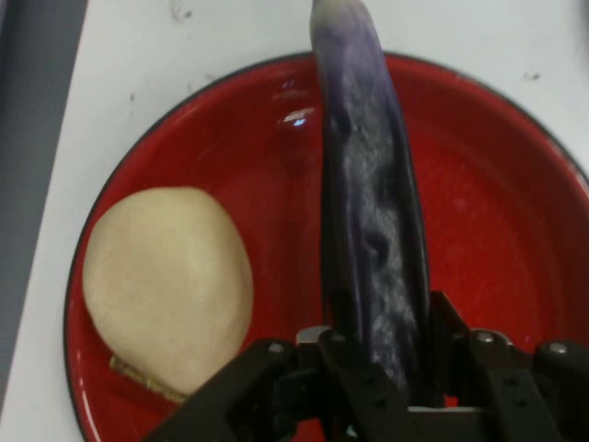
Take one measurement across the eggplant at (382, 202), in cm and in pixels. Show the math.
Real span ≈ 3.1 cm
Edges: (322, 206), (418, 200)
Span in pixels = √((418 − 322)² + (206 − 200)²) = 96 px
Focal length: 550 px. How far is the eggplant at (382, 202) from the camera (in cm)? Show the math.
Distance from the camera = focal length × real span / span in pixels = 550 × 3.1 / 96 = 17.8 cm
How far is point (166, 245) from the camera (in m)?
0.225
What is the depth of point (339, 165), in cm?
17.0
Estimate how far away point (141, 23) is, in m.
0.318
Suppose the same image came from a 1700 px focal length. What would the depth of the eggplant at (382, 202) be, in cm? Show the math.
Distance from the camera = focal length × real span / span in pixels = 1700 × 3.1 / 96 = 54.9 cm
